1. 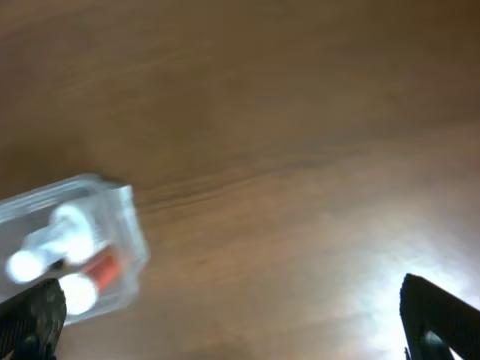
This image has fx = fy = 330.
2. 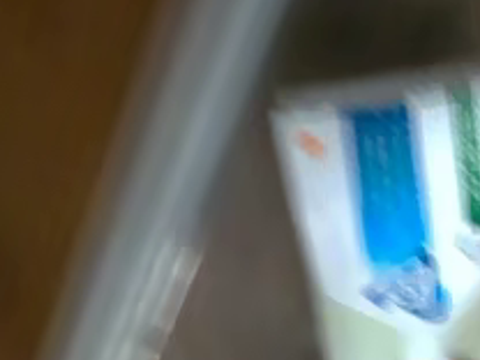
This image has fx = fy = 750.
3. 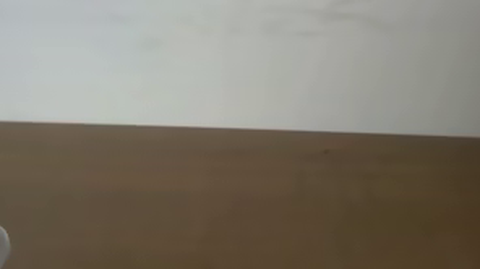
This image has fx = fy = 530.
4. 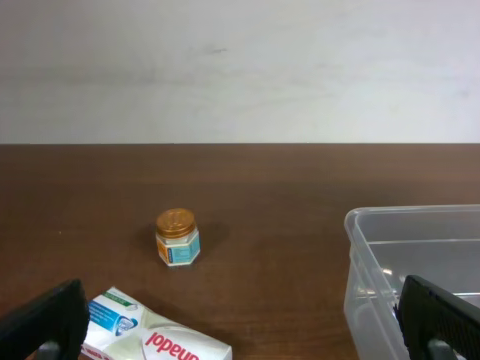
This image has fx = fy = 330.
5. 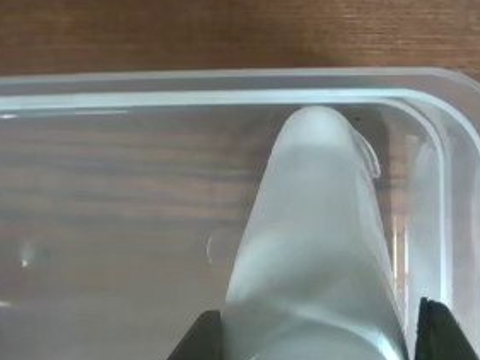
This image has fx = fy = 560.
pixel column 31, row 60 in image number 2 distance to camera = 19.6 centimeters
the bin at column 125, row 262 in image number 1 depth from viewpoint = 35.2 centimeters
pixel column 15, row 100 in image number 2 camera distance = 20.1 centimeters
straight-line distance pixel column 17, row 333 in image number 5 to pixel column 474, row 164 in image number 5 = 19.8 centimeters
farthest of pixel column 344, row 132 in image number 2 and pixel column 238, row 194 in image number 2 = Pixel column 238, row 194 in image number 2
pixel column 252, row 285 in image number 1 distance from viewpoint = 40.2 centimeters
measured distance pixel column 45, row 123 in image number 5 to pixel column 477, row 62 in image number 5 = 17.0 centimeters
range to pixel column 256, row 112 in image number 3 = 62.8 centimeters
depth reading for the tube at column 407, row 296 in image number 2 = 16.5 centimeters
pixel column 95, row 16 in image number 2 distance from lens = 19.0 centimeters
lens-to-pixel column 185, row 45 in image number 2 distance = 18.9 centimeters
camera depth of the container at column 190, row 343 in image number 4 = 23.6 centimeters
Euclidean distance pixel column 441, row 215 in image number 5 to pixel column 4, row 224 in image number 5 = 17.6 centimeters
